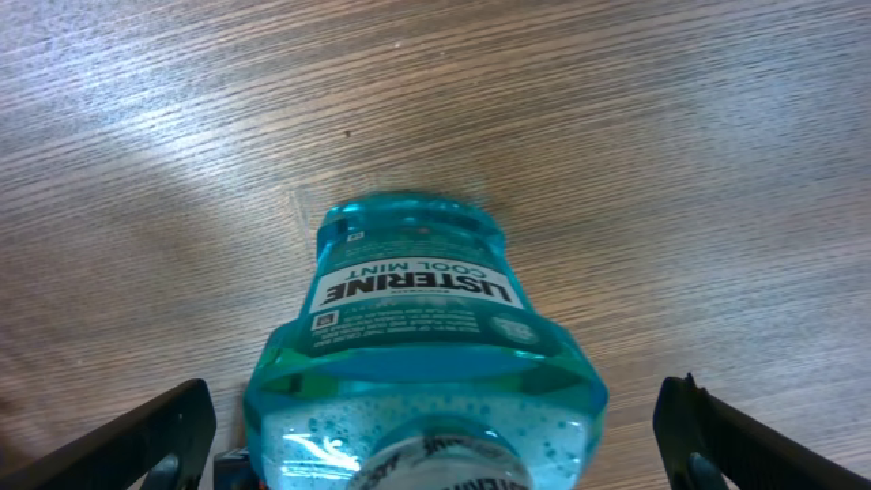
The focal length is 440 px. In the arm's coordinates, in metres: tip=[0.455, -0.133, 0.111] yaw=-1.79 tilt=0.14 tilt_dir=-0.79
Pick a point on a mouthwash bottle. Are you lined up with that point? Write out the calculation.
Mouthwash bottle: pixel (425, 389)
Spot straight below the gripper: (431, 402)
Gap right in the picture ~ -0.002 m
Gap up in the picture ~ 0.012 m
Picture right, in the arm's axes = (cos(yaw), sin(yaw)) = (cos(-1.79), sin(-1.79)) = (-0.217, -0.976)
Picture up, in the arm's axes = (-sin(yaw), cos(yaw)) = (0.976, -0.217)
Move = gap right * picture right + gap up * picture up = -0.002 * (-0.217, -0.976) + 0.012 * (0.976, -0.217) = (0.012, -0.001) m
Goal = tip + move = (0.455, -0.133) + (0.012, -0.001) = (0.467, -0.134) m
Length of the move = sqrt(0.012**2 + (-0.001)**2) = 0.012 m
Lined up (within 0.02 m)? 0.012 < 0.02, so yes
